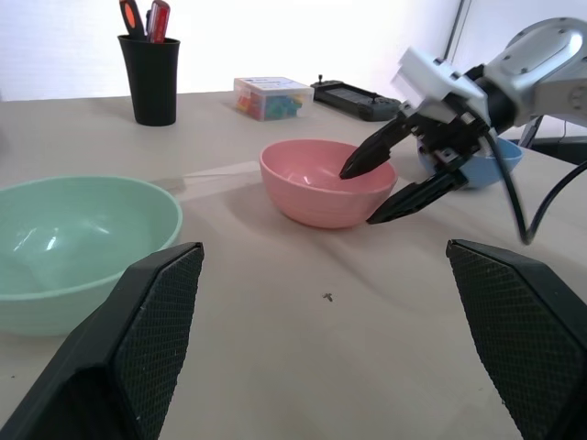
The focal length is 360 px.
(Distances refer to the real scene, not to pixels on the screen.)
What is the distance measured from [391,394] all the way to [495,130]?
0.232m

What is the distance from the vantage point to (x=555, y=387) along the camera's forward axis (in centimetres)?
6.2

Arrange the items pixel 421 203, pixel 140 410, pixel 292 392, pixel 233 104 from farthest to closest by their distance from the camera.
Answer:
pixel 233 104 > pixel 421 203 > pixel 292 392 > pixel 140 410

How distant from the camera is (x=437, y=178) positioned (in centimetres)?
30.2

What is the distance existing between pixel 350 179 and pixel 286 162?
0.070 m

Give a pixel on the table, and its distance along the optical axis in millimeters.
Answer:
[368,368], 213 millimeters

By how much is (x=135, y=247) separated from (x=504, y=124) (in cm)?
31.4

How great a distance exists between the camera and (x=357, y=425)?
182mm

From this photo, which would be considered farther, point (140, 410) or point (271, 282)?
point (271, 282)

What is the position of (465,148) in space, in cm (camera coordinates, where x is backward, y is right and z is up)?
(-27.9, 13.2, 5.6)

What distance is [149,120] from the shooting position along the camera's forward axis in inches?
22.15

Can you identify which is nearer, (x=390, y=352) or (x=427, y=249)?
(x=390, y=352)

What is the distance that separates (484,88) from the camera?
29.5 centimetres

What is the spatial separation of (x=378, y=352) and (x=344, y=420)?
2.08 inches

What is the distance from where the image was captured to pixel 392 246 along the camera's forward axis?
32.6 cm

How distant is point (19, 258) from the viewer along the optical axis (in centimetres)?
25.3

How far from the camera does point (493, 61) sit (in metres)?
0.301

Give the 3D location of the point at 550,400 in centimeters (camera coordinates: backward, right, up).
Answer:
(-6.4, 4.5, -3.2)
